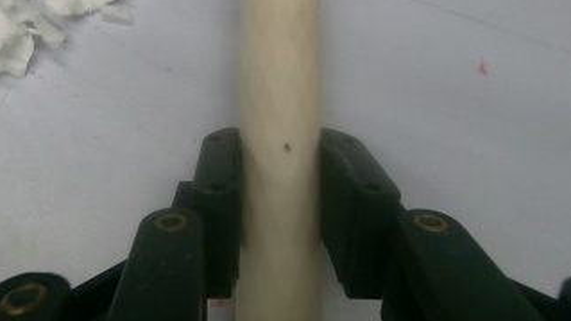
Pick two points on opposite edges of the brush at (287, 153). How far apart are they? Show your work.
True size ≈ 1.7 cm
Endpoints: (244, 153), (317, 153)
Size in pixels = 317 − 244 = 73 px
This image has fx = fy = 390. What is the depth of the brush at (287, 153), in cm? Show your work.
Depth = focal length × true size / size in pixels = 390 × 1.7 / 73 = 9.1 cm
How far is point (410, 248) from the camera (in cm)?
6.5
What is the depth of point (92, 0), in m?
0.130
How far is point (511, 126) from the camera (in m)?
0.122
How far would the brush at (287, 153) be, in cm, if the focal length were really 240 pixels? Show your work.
Depth = focal length × true size / size in pixels = 240 × 1.7 / 73 = 5.6 cm
